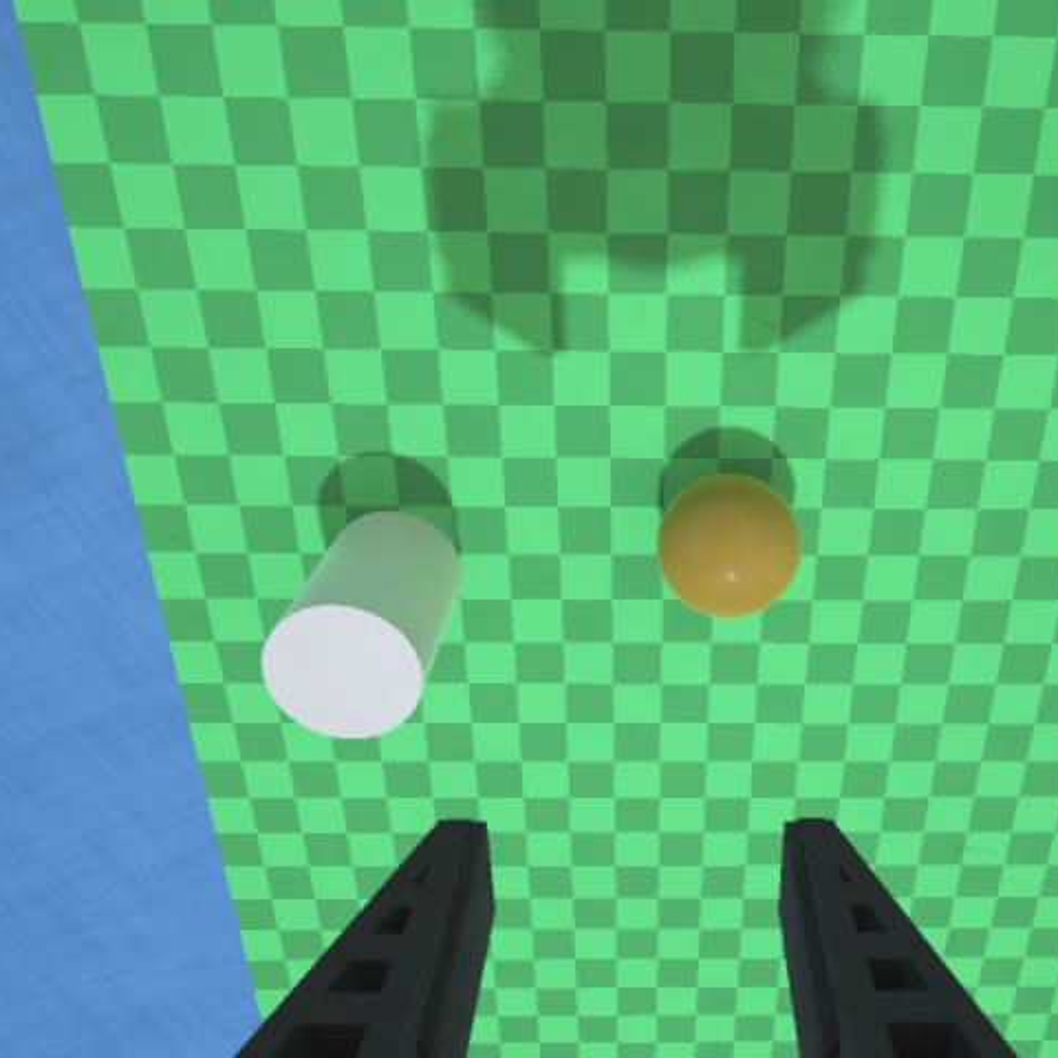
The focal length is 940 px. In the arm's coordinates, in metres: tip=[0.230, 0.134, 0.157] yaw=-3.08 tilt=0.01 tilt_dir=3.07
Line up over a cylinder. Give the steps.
Cylinder: at (364, 627)
Going straight down, the gripper lands at: (641, 493)
Gap right in the image: about -0.058 m
Gap up in the image: about -0.010 m
Image right, in the arm's axes = (cos(yaw), sin(yaw)) = (cos(-3.08), sin(-3.08)) = (-0.998, -0.062)
Image up, in the arm's axes = (-sin(yaw), cos(yaw)) = (0.062, -0.998)
Move = gap right * image right + gap up * image up = -0.058 * (-0.998, -0.062) + (-0.010) * (0.062, -0.998) = (0.057, 0.014) m
Goal = tip + move = (0.230, 0.134) + (0.057, 0.014) = (0.287, 0.148) m
Distance to move = sqrt(0.057^2 + 0.014^2) = 0.059 m
Lined up before the move (within 0.02 m)? 0.059 >= 0.02, so no
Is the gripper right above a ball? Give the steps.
Ball: at (728, 545)
Going straight down, the gripper lands at: (641, 493)
Gap right in the image: about 0.019 m
Gap up in the image: about 0.001 m
Image right, in the arm's axes = (cos(yaw), sin(yaw)) = (cos(-3.08), sin(-3.08)) = (-0.998, -0.062)
Image up, in the arm's axes = (-sin(yaw), cos(yaw)) = (0.062, -0.998)
Move = gap right * image right + gap up * image up = 0.019 * (-0.998, -0.062) + 0.001 * (0.062, -0.998) = (-0.019, -0.002) m
Goal = tip + move = (0.230, 0.134) + (-0.019, -0.002) = (0.211, 0.132) m
Distance to move = sqrt((-0.019)^2 + (-0.002)^2) = 0.019 m
Lined up (within 0.02 m)? 0.019 < 0.02, so yes
